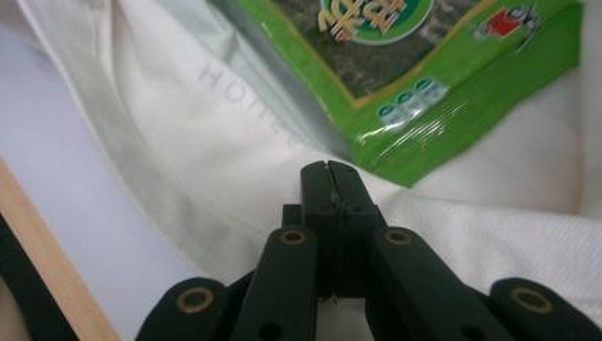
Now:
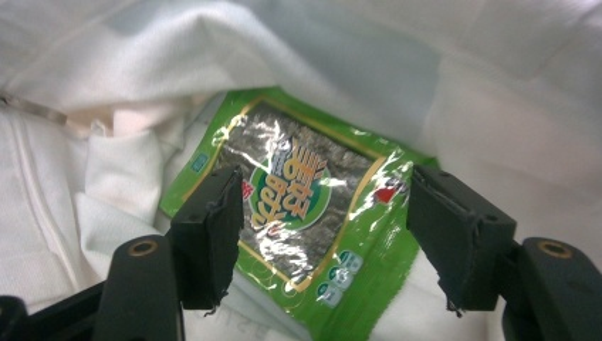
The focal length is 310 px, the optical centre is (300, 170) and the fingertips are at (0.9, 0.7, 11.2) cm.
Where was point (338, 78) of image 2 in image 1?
out of view
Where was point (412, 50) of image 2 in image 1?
out of view
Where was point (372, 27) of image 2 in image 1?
out of view
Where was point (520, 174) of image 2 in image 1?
out of view
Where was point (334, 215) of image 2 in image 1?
[426, 37]
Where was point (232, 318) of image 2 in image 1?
[267, 113]
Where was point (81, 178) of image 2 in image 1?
out of view
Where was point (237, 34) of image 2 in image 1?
out of view
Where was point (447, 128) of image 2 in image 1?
out of view
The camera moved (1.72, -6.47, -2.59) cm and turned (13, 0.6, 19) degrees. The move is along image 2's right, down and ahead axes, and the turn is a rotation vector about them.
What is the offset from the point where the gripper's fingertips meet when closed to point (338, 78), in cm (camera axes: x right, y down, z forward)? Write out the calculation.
Same point in image 1: out of view, so can't triangulate
Depth ≈ 16.2 cm
Right of the camera = (x − centre x) × depth ÷ focal length = (338 − 300) × 16.2 ÷ 310 = 2.0 cm
Down from the camera = (y − centre y) × depth ÷ focal length = (78 − 170) × 16.2 ÷ 310 = -4.8 cm
Offset = (right, down, depth) − fingertips = (2.0, -4.8, 16.2) − (0.9, 0.7, 11.2) = (1.1, -5.5, 5.0) cm
Between the fingers? no
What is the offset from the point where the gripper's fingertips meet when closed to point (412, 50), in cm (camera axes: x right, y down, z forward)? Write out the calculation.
Same point in image 1: out of view, so can't triangulate
Depth ≈ 13.5 cm
Right of the camera = (x − centre x) × depth ÷ focal length = (412 − 300) × 13.5 ÷ 310 = 4.9 cm
Down from the camera = (y − centre y) × depth ÷ focal length = (50 − 170) × 13.5 ÷ 310 = -5.2 cm
Offset = (right, down, depth) − fingertips = (4.9, -5.2, 13.5) − (0.9, 0.7, 11.2) = (4.0, -5.9, 2.3) cm
Between the fingers? no
